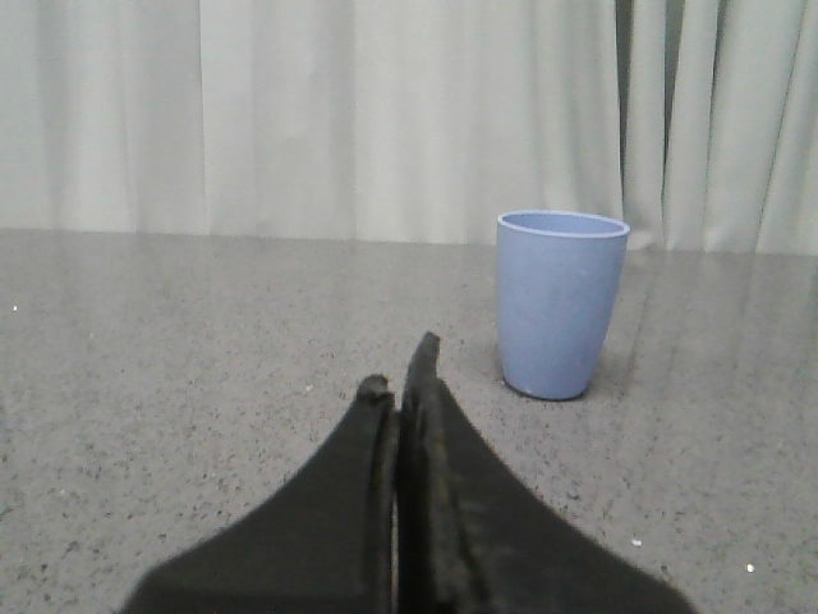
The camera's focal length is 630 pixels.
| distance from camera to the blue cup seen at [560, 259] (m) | 0.35 |
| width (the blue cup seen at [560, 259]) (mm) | 68 |
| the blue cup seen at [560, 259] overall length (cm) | 12 |
